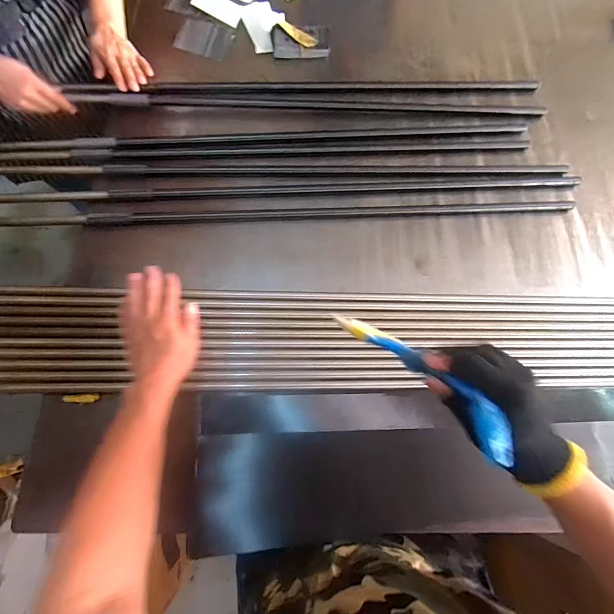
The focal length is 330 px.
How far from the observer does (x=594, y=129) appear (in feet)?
2.255

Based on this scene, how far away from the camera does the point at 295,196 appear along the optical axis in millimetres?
648

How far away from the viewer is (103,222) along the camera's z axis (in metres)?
0.566

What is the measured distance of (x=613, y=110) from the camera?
71.3cm

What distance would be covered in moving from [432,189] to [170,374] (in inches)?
22.59

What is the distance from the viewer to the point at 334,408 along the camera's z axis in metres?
0.608

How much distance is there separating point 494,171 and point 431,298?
32.6 cm

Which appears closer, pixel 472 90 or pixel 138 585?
pixel 138 585

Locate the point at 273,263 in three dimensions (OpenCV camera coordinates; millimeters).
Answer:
(-60, -79, 591)

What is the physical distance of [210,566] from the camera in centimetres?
113.6

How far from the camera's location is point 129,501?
0.317 meters

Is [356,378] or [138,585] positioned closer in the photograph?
[138,585]

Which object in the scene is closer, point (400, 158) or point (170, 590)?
point (400, 158)

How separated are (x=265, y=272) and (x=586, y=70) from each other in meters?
0.875

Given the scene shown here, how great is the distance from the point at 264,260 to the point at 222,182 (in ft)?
0.616

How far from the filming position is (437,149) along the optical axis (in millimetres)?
681

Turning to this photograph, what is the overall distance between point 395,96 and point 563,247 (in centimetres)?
45.2

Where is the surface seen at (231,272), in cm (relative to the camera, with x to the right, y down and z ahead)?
(-13.2, -6.1, 57.0)

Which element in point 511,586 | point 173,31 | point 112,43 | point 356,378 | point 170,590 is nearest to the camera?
point 356,378

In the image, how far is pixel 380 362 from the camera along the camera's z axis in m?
0.496

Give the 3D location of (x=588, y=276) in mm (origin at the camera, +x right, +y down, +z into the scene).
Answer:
(515, -55, 597)

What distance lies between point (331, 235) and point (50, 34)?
68.1 centimetres

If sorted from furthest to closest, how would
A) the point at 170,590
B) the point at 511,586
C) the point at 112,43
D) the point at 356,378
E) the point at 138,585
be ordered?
the point at 511,586 > the point at 170,590 > the point at 112,43 > the point at 356,378 > the point at 138,585
